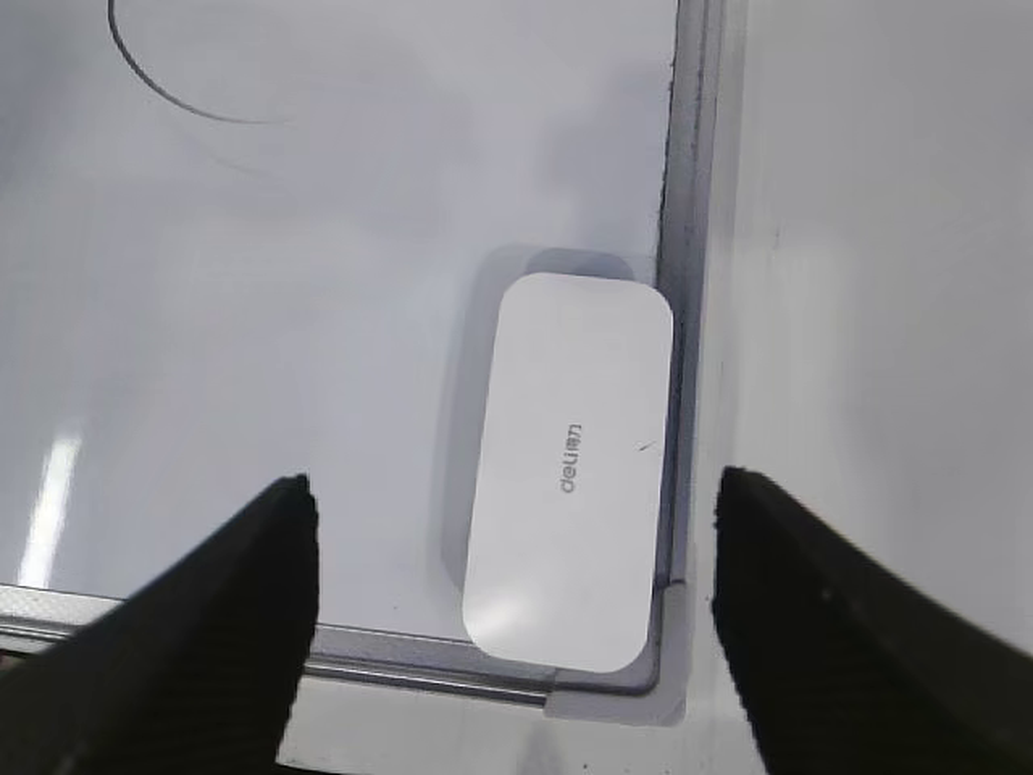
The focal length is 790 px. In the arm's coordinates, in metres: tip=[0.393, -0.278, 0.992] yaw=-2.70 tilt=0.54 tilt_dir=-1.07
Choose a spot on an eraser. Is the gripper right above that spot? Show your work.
Eraser: pixel (568, 472)
Going straight down, the gripper lands at: (521, 483)
Error right in the picture ≈ 0.015 m
Error up in the picture ≈ 0.004 m
Picture right, in the arm's axes = (cos(yaw), sin(yaw)) = (cos(-2.70), sin(-2.70)) = (-0.904, -0.427)
Picture up, in the arm's axes = (-sin(yaw), cos(yaw)) = (0.427, -0.904)
Move = error right × picture right + error up × picture up = 0.015 × (-0.904, -0.427) + 0.004 × (0.427, -0.904) = (-0.012, -0.010) m
Goal = tip + move = (0.393, -0.278) + (-0.012, -0.010) = (0.381, -0.288) m
Length of the move = √((-0.012)² + (-0.010)²) = 0.016 m
Lined up (within 0.02 m)? 0.016 < 0.02, so yes
